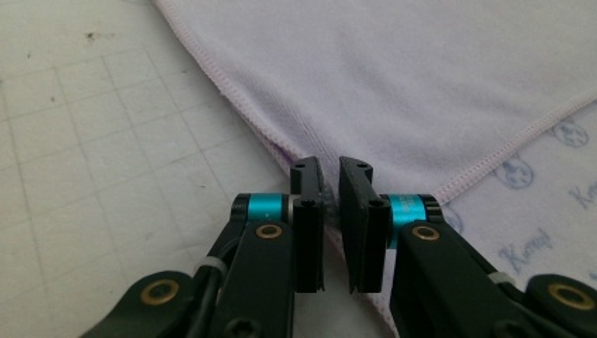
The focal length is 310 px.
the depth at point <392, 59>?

172 mm

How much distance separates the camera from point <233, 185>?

119 mm

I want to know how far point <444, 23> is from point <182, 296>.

225 mm

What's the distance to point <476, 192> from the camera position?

135 mm

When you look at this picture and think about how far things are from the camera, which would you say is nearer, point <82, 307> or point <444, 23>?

Point <82, 307>

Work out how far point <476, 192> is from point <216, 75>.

128 mm

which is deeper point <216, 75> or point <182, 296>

Point <216, 75>

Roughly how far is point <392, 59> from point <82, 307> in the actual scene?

176 mm

